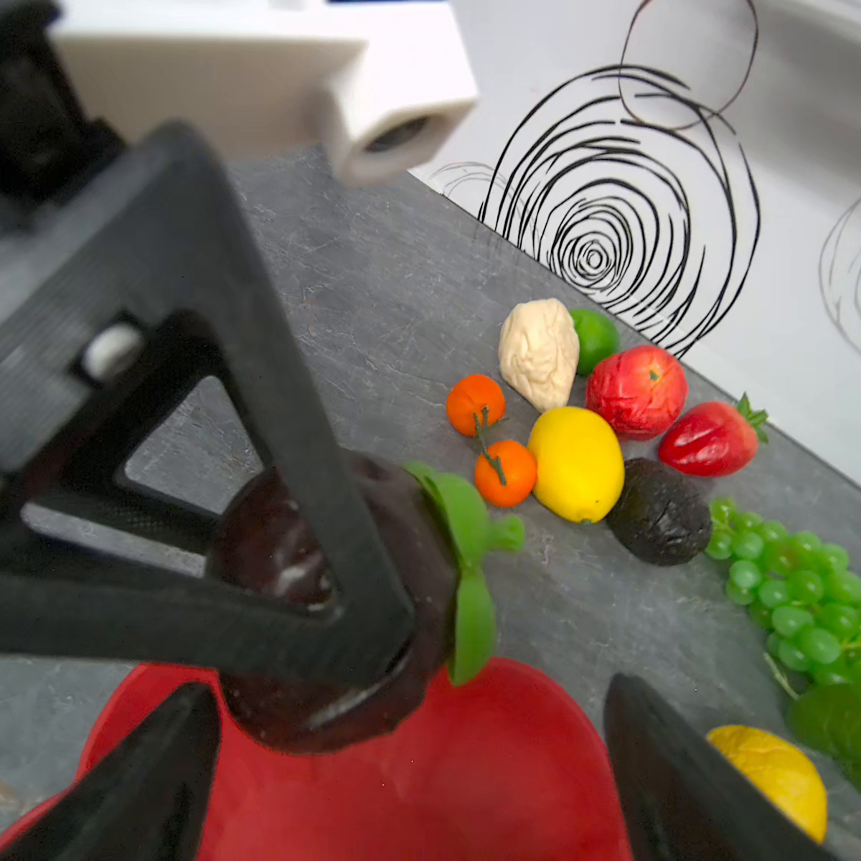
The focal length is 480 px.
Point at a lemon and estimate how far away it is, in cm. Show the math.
Position in the image: (575, 446)
Endpoints: (569, 406), (584, 520)
Size in pixels = sqrt((584 - 569)^2 + (520 - 406)^2) = 115 px
Actual size: about 7.5 cm
Distance from the camera = focal length * actual size / size in pixels = 480 * 7.5 / 115 = 31.3 cm
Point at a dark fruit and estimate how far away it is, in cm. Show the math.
Position in the image: (661, 518)
Endpoints: (646, 562), (677, 472)
Size in pixels = sqrt((677 - 646)^2 + (562 - 472)^2) = 95 px
Actual size: about 5.9 cm
Distance from the camera = focal length * actual size / size in pixels = 480 * 5.9 / 95 = 29.8 cm
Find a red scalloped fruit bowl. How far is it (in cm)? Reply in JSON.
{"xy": [489, 781], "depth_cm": 22.0}
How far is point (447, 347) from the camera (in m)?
0.44
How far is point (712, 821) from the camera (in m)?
0.06
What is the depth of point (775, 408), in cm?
51.4
